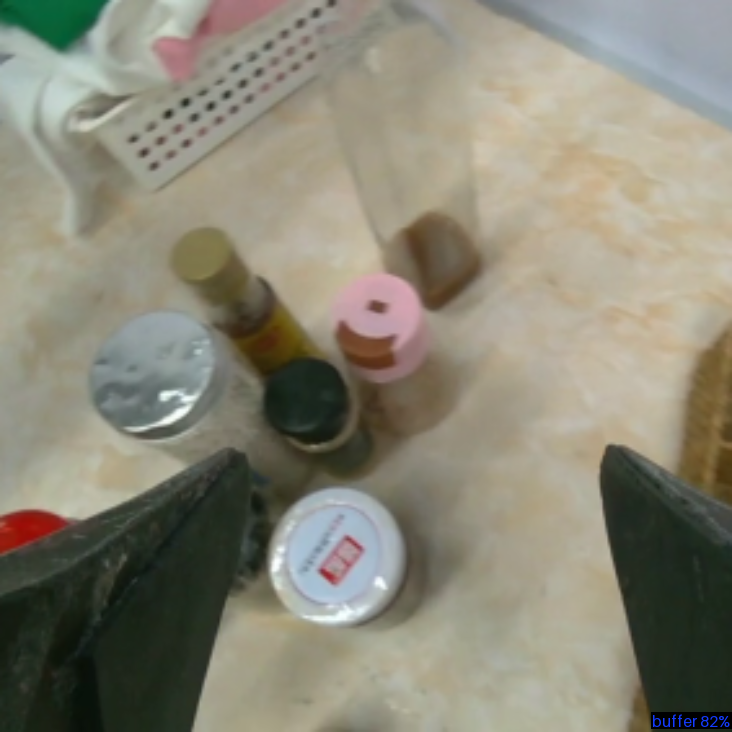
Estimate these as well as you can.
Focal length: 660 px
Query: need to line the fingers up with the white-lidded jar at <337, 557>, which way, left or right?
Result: Left.
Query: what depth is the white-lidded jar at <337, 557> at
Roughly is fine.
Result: 12 inches.
